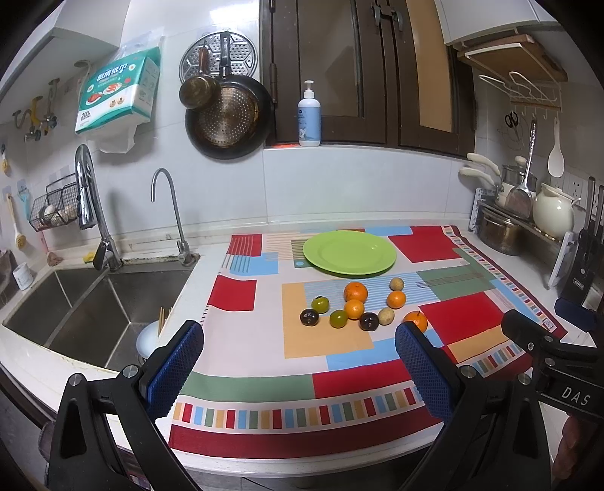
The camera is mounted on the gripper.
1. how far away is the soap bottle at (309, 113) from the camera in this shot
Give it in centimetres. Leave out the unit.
51.6
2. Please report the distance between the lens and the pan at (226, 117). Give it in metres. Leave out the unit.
0.459
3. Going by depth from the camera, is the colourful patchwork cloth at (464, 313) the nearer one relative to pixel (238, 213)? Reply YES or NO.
YES
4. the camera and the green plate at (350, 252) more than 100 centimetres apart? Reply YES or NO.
NO
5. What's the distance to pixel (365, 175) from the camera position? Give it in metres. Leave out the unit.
0.604
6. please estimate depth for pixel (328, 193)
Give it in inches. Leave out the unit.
24.5
